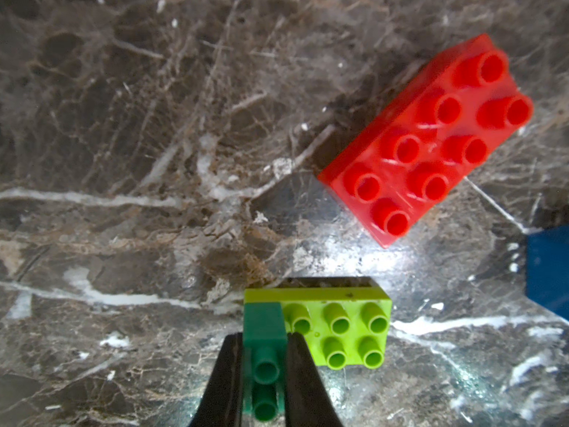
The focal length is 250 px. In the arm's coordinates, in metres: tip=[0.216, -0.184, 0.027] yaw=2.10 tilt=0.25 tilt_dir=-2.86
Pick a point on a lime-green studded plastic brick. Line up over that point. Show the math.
Lime-green studded plastic brick: pixel (341, 318)
Where the gripper would land: (263, 345)
Error right in the picture ≈ 0.031 m
Error up in the picture ≈ 0.006 m
Picture right, in the arm's axes = (cos(yaw), sin(yaw)) = (cos(2.10), sin(2.10)) = (-0.505, 0.863)
Picture up, in the arm's axes = (-sin(yaw), cos(yaw)) = (-0.863, -0.505)
Move = error right × picture right + error up × picture up = 0.031 × (-0.505, 0.863) + 0.006 × (-0.863, -0.505) = (-0.021, 0.024) m
Goal = tip + move = (0.216, -0.184) + (-0.021, 0.024) = (0.195, -0.160) m
Distance to move = √((-0.021)² + 0.024²) = 0.032 m
Lined up to begin with (within 0.02 m)? 0.032 ≥ 0.02, so no
